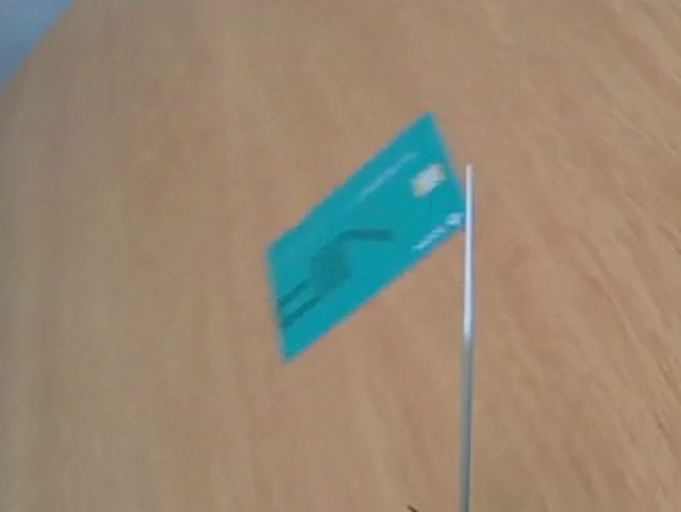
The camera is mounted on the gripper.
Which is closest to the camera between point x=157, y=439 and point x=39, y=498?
Point x=157, y=439
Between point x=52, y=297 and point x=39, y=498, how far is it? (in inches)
Roughly 4.3 inches
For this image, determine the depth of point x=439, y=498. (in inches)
Roughly 8.7 inches
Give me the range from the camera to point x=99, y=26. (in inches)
Roughly 22.2 inches
